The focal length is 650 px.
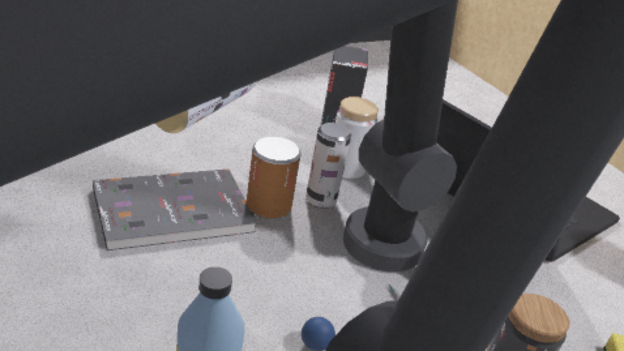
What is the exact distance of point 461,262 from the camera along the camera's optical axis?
446mm

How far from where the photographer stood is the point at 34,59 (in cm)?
21.5

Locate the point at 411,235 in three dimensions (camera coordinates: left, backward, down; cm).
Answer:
(-15.1, -97.2, 9.1)

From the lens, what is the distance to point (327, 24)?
260 millimetres

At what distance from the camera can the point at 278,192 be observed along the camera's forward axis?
97.8 centimetres

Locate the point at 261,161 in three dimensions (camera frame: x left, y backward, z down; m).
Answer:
(0.074, -0.954, -0.020)

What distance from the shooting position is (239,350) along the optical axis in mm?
613

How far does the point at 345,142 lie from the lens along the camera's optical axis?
0.990 m

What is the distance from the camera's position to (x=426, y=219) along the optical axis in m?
1.074

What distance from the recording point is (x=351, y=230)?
959mm
